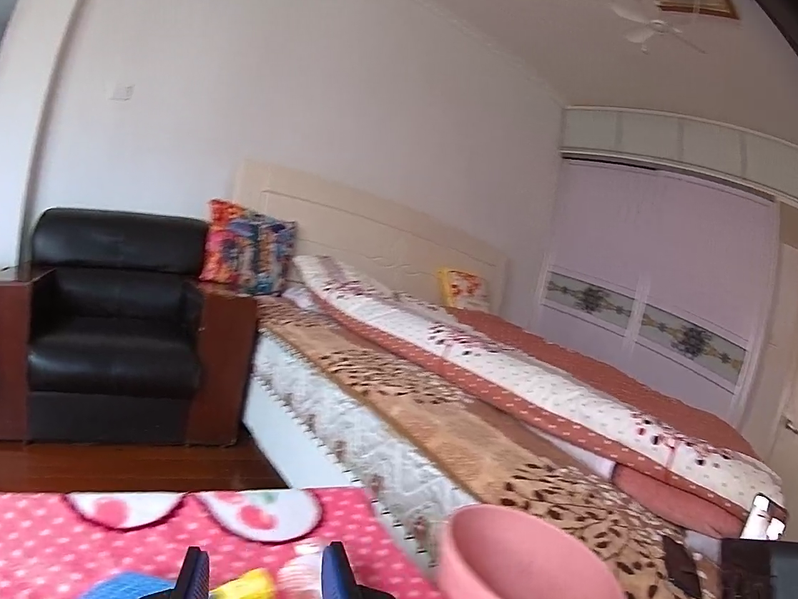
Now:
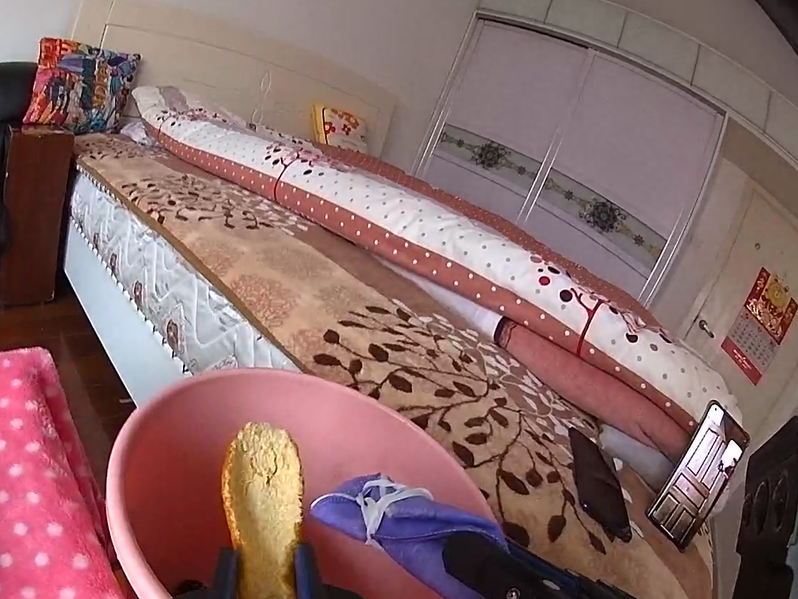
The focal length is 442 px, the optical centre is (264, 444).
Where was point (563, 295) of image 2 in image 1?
[655, 440]
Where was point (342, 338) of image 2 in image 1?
[515, 487]
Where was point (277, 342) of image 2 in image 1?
[472, 491]
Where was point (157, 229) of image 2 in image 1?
[361, 399]
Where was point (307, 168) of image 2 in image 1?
[466, 349]
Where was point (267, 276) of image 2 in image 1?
[459, 444]
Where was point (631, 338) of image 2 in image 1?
[700, 462]
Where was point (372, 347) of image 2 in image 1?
[534, 492]
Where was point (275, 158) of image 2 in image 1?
[438, 339]
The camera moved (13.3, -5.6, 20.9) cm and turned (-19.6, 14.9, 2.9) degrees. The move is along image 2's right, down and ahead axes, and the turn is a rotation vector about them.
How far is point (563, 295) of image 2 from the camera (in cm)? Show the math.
Same point in image 1: (655, 440)
Lens distortion: too large to triangulate
Estimated depth ≈ 41.4 cm
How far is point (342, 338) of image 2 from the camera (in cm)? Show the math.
Same point in image 1: (515, 487)
Lens distortion: too large to triangulate
Estimated depth ≈ 42.9 cm
